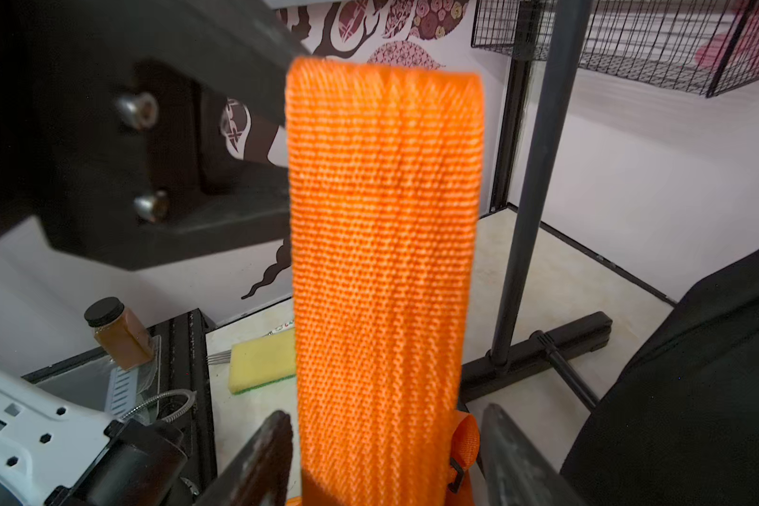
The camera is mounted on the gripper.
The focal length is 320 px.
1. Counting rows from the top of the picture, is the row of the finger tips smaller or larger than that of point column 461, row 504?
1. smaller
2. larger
1
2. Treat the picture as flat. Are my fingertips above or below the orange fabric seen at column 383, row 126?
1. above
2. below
2
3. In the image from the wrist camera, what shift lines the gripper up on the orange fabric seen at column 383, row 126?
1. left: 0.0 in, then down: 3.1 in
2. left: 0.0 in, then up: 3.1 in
2
